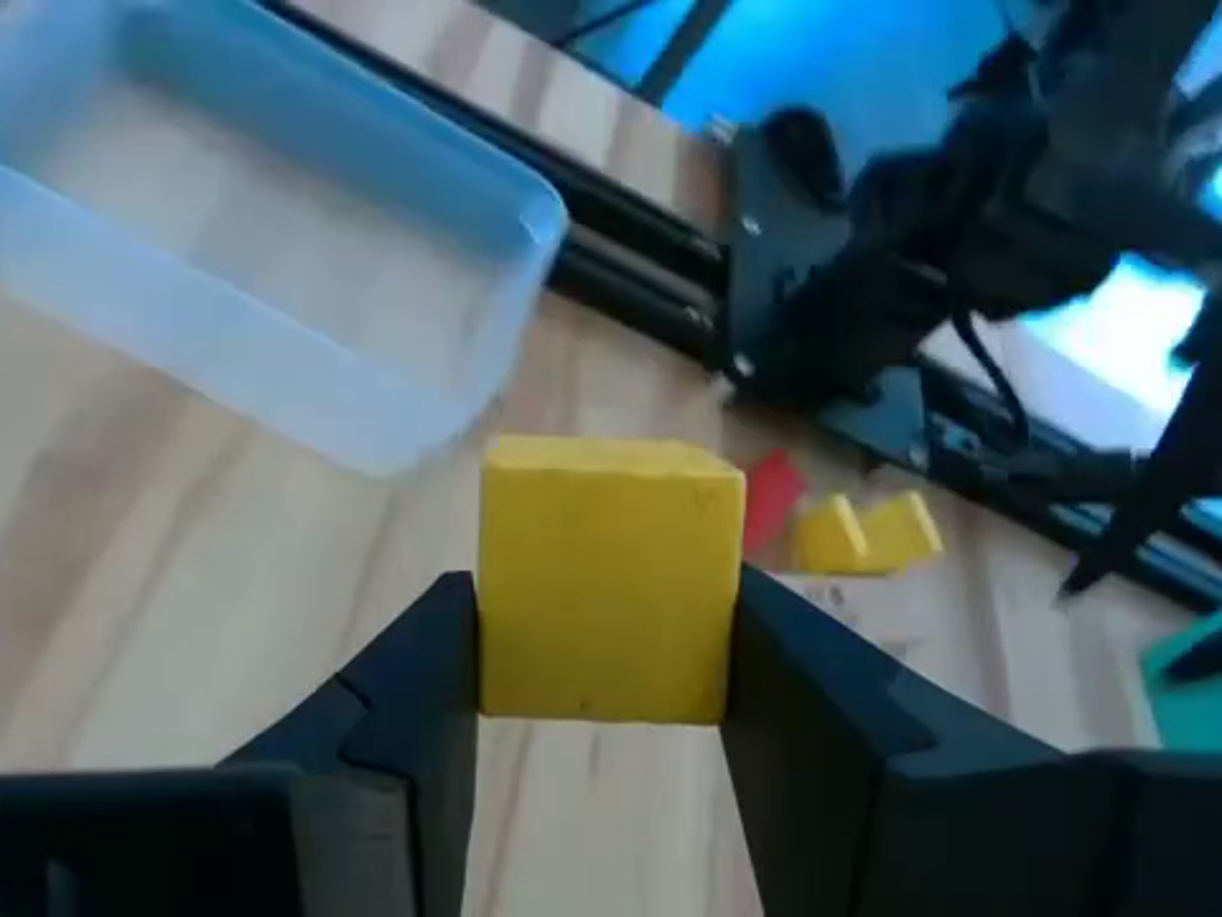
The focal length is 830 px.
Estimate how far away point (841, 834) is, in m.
0.07
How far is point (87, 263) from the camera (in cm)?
25.0
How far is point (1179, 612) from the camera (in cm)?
48.0
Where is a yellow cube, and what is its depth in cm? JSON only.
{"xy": [609, 564], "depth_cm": 9.2}
